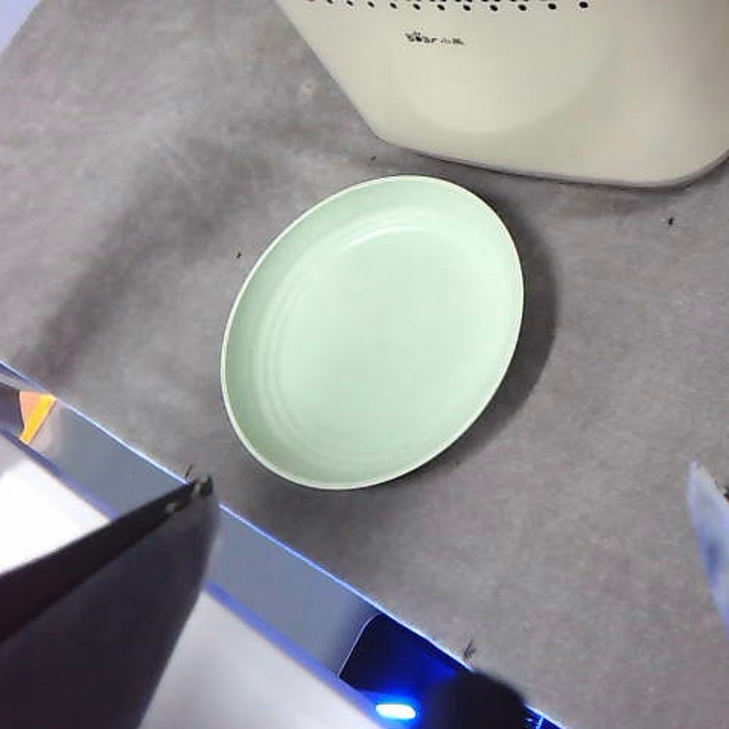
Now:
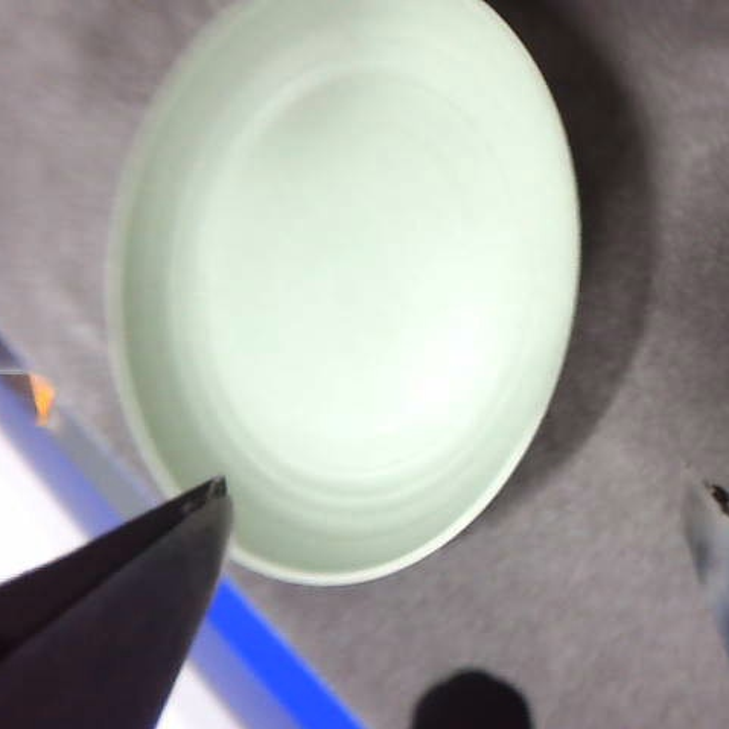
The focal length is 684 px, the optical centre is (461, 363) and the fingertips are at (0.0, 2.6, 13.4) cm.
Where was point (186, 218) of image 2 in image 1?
[274, 313]
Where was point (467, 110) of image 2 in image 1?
[461, 249]
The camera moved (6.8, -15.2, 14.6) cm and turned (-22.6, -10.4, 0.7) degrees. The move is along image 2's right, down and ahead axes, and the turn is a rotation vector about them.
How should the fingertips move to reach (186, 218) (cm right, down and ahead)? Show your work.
Same point in image 1: (274, 313)
Lens distortion: small
With the camera's turn undone = (274, 313) rotated by (22.6, 10.4, -0.7) degrees = (388, 26)
Parallax in x = 388 - 186 = 202 px
Pixels from centre = 388 - 461 = -73 px
Depth = (focal length * move right - pixels from centre * move ahead) / parallax = (684 * 6.8 - (-73) * 14.6) / 202 = (4651.2 - (-1065.8)) / 202 = 5717 / 202 = 28.3 cm
Right of the camera = (x - centre x) * depth / focal length = (186 - 461) * 28.3 / 684 = -11.4 cm
Down from the camera = (y - centre y) * depth / focal length = (218 - 363) * 28.3 / 684 = -6.0 cm
From the fingertips = (right, down, depth) - fingertips = (-11.4, -6.0, 28.3) - (0.0, 2.6, 13.4) = (-11.4, -8.6, 14.9) cm
Would the fingertips close on that exact spot? no
